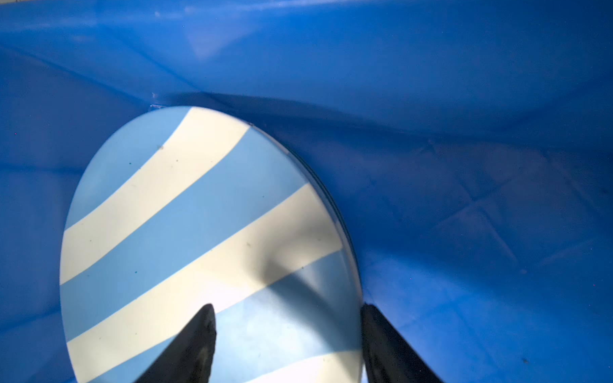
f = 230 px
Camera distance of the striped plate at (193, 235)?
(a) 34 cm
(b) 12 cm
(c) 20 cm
b

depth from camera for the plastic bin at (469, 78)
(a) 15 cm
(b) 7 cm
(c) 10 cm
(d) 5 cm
b

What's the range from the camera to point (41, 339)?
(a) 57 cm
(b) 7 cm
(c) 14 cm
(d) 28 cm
c

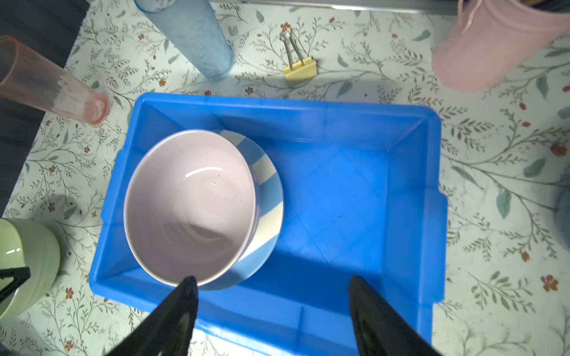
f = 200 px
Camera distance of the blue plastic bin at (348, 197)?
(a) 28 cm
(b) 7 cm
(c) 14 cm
a

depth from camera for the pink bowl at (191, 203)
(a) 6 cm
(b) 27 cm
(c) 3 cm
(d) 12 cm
b

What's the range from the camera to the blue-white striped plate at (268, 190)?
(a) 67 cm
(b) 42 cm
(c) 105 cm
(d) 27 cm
d

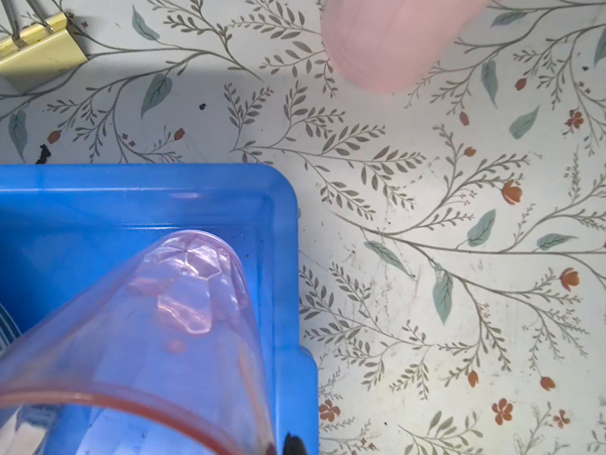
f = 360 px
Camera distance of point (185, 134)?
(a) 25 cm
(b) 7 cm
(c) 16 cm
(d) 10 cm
a

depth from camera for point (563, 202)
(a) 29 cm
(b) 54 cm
a

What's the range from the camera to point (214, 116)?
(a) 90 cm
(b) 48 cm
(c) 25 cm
c

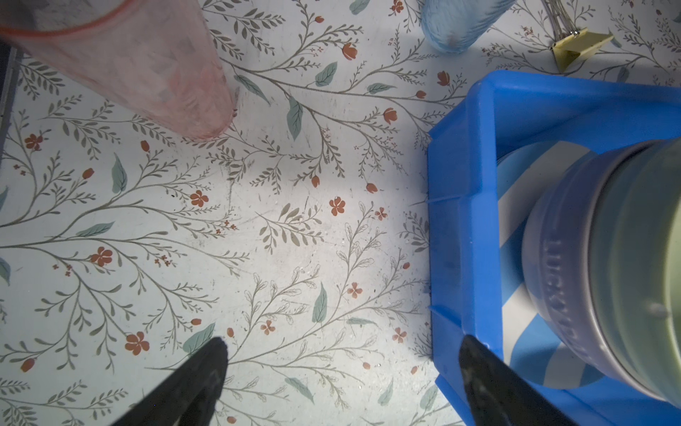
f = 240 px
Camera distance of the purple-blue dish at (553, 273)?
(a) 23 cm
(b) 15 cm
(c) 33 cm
b

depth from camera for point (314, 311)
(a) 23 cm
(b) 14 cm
a

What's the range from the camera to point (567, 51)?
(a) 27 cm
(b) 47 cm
a

